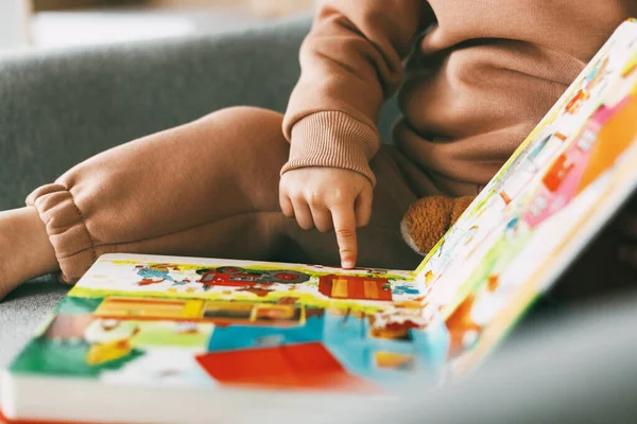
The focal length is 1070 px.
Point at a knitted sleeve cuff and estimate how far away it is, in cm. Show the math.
Location: (332, 143)
Endpoints: (291, 140), (378, 146)
Span in pixels = sqrt((378 - 291)^2 + (146 - 140)^2) = 87 px
Physical span: about 6.3 cm
Depth = focal length * physical span / span in pixels = 1070 * 6.3 / 87 = 77.5 cm
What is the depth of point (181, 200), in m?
0.77
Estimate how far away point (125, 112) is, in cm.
92.9
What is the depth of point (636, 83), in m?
0.61
